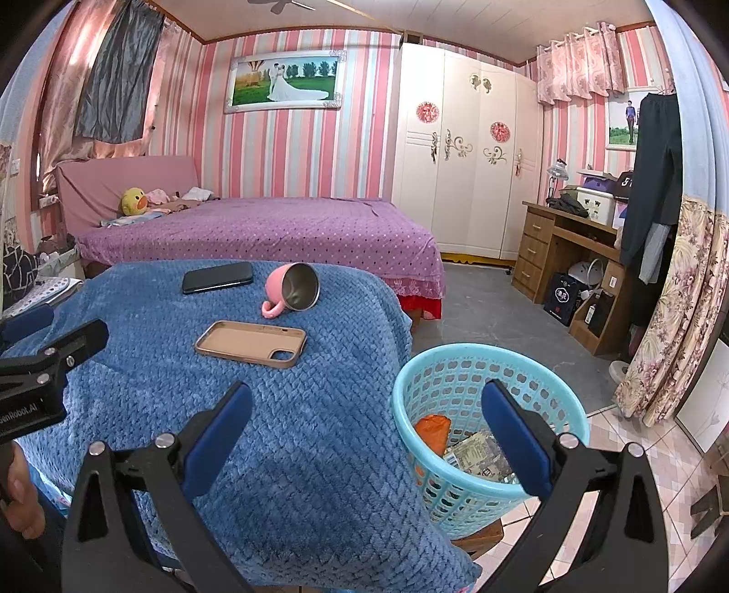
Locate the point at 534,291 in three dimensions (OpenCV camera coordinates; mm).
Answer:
(1309, -61, 1896)

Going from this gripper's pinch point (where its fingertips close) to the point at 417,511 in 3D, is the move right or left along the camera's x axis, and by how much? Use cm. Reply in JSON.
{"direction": "right", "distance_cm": 4.2}

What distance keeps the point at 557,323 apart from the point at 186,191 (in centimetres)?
362.6

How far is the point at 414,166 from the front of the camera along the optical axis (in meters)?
2.28

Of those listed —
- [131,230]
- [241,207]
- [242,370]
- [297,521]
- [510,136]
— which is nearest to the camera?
[297,521]

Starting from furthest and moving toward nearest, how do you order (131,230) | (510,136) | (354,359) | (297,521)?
(510,136) → (131,230) → (354,359) → (297,521)

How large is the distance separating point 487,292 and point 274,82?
3046mm

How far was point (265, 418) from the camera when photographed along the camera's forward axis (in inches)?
9.75

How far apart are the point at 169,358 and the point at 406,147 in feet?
8.06

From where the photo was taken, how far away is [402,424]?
250 millimetres

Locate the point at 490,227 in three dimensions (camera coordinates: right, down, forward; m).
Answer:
(1.255, -0.720, 2.543)

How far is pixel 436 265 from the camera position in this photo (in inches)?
46.15

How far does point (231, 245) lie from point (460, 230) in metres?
2.13

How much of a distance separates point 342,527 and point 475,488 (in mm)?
112

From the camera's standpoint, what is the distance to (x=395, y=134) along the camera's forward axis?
2296mm

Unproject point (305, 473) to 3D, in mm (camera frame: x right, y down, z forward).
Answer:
(-50, 145, 199)

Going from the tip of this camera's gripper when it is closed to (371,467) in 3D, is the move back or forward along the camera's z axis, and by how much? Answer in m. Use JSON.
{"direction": "forward", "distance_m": 0.081}

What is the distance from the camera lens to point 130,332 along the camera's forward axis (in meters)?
0.34

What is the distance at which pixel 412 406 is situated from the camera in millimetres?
368

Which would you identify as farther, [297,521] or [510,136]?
[510,136]

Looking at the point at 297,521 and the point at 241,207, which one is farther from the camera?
the point at 241,207

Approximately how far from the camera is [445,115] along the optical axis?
2.09 metres

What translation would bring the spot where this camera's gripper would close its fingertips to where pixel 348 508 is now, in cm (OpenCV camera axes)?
(-1.4, 12.5, 4.5)

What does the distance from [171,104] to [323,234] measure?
2.68 m

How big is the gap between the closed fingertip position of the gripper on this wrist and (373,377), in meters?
0.20

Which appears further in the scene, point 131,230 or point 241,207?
point 241,207

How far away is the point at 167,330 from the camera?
0.36 meters
